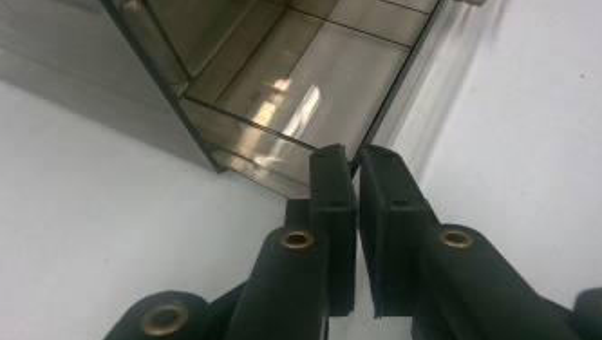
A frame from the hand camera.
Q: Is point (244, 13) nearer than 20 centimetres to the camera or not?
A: yes
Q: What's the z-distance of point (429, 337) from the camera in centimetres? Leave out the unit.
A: 7.0
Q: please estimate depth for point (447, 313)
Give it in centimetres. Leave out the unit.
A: 6.0
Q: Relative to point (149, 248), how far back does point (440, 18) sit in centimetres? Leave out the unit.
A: 3.2
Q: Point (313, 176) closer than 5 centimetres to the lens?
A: no
